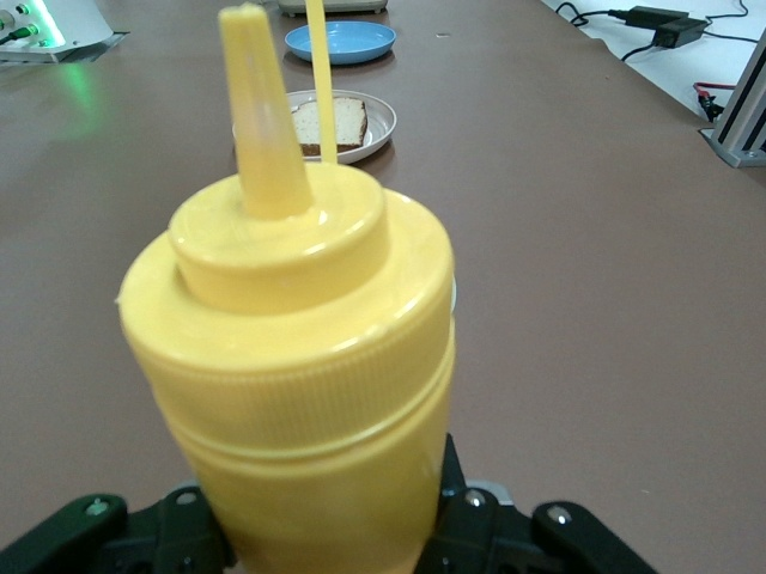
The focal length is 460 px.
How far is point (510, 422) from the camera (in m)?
0.291
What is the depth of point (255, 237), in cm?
7.1
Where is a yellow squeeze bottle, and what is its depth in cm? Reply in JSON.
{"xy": [285, 316], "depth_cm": 6.8}
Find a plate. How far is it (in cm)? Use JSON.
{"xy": [354, 42], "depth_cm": 84.5}
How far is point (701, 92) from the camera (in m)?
0.667
